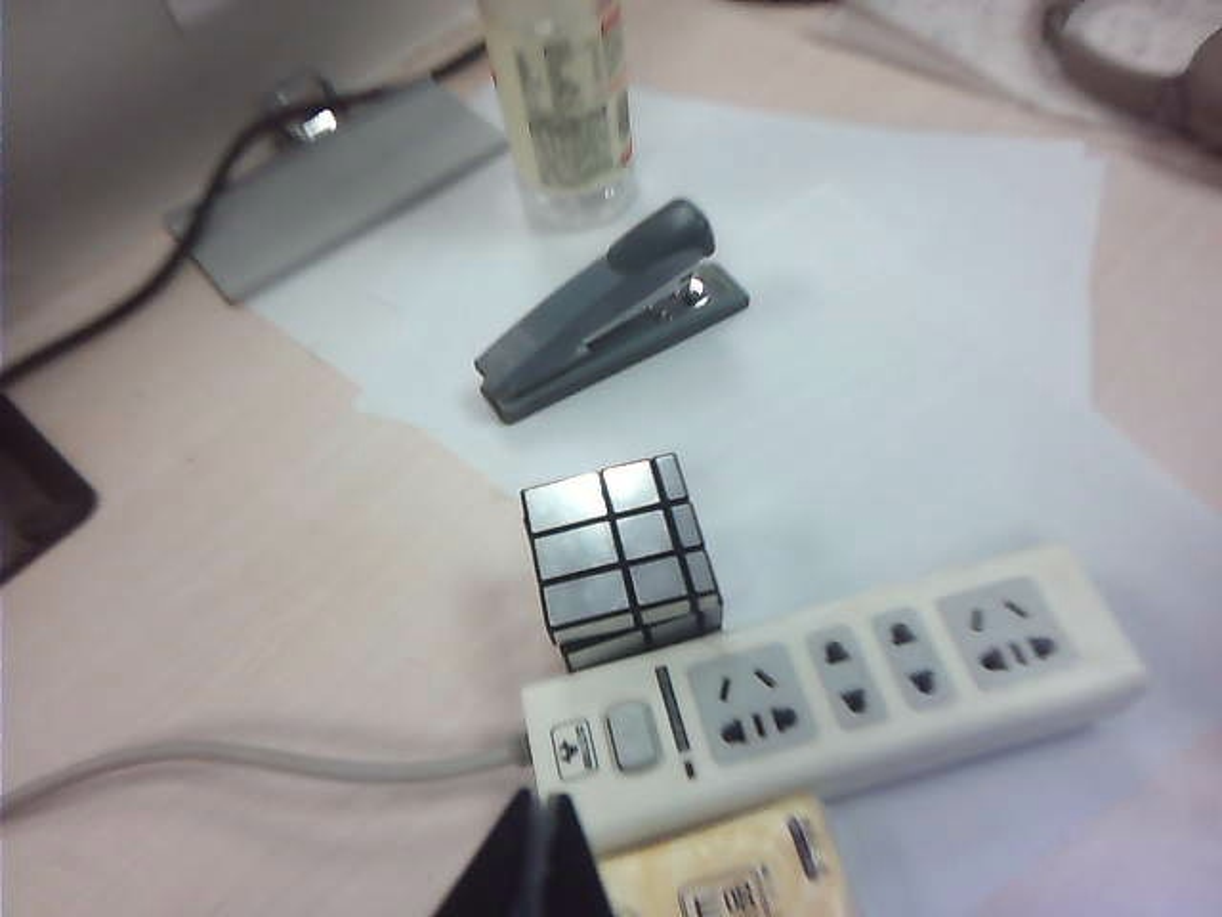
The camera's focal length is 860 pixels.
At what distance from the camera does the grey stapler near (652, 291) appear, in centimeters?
Around 38.8 cm.
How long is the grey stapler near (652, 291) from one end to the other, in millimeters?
Around 116 mm.
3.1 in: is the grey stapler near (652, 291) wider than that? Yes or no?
No.
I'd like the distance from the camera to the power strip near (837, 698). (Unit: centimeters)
Around 27.8 cm.
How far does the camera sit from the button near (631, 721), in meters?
Around 0.280 m.
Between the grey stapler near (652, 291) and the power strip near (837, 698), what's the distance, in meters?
Around 0.196 m.
